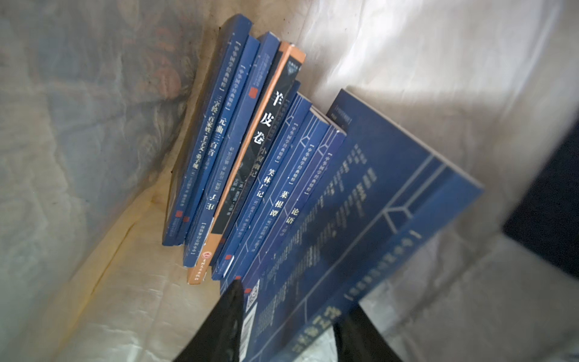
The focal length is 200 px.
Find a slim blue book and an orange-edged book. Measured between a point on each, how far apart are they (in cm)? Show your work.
Slim blue book: pixel (234, 33), depth ≈ 12.4 cm
Orange-edged book: pixel (290, 57), depth ≈ 11.5 cm
Gap in the image plane ≈ 3.9 cm
Depth gap = 12.4 - 11.5 = 0.9 cm
Distance = sqrt(gap in the image plane^2 + depth gap^2) = sqrt(3.9^2 + 0.9^2) = 4.0 cm
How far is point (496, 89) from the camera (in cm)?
7.3
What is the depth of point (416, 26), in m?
0.10
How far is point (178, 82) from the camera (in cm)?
22.2
